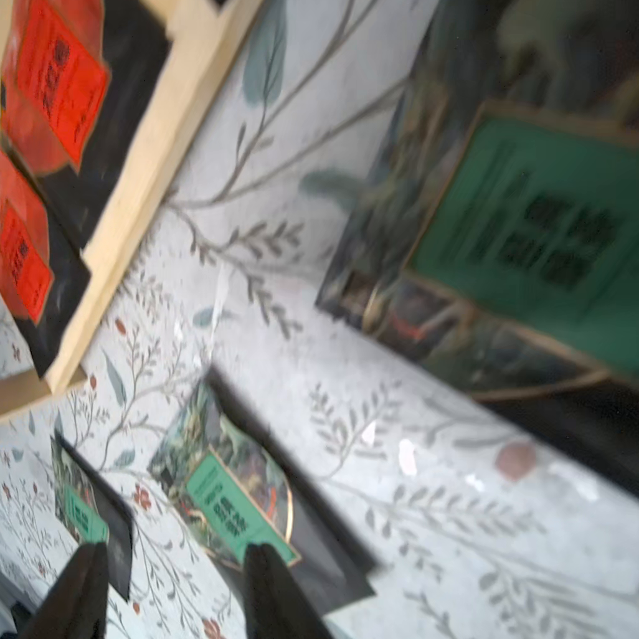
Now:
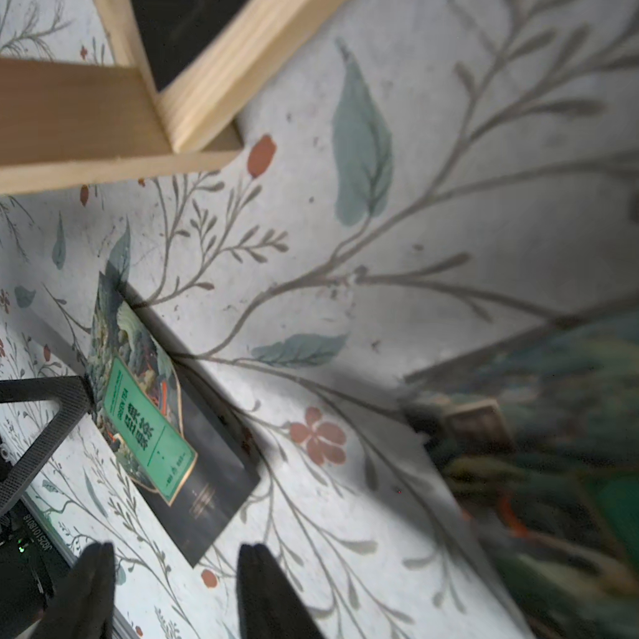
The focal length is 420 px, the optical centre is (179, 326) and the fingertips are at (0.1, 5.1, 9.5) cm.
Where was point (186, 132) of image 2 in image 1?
[56, 382]
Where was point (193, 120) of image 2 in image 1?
[59, 374]
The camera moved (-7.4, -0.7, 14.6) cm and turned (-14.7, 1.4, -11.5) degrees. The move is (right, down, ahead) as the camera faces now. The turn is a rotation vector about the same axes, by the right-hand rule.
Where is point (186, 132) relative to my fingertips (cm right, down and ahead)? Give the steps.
Same point in image 1: (56, 382)
Lens distortion: small
With the camera's turn undone = (56, 382) rotated by (14.7, -1.4, 11.5) degrees = (46, 247)
Disparity in x = 46 - 186 = -140 px
Pixels from centre = 46 - 179 = -133 px
Depth = (focal length * move right - pixels from centre * move ahead) / disparity = (420 * (-7.4) - (-133) * 14.6) / (-140) = (-3108 - (-1941.8)) / (-140) = -1166.2 / (-140) = 8.3 cm
Right of the camera ≈ 0.1 cm
Down from the camera ≈ -3.6 cm
From the fingertips = (right, down, depth) - fingertips = (0.1, -3.6, 8.3) - (0.1, 5.1, 9.5) = (0.0, -8.7, -1.2) cm
Would closing now pinch that exact spot? no
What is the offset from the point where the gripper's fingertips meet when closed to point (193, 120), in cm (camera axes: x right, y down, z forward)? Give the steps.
Same point in image 1: (59, 374)
Lens distortion: small
With the camera's turn undone = (59, 374) rotated by (14.7, -1.4, 11.5) degrees = (50, 240)
Disparity in x = 50 - 193 = -143 px
Pixels from centre = 50 - 179 = -129 px
Depth = (focal length * move right - pixels from centre * move ahead) / disparity = (420 * (-7.4) - (-129) * 14.6) / (-143) = (-3108 - (-1883.4)) / (-143) = -1224.6 / (-143) = 8.6 cm
Right of the camera ≈ 0.3 cm
Down from the camera ≈ -3.9 cm
From the fingertips = (right, down, depth) - fingertips = (0.3, -3.9, 8.6) - (0.1, 5.1, 9.5) = (0.2, -9.0, -0.9) cm
Would closing now pinch that exact spot? no
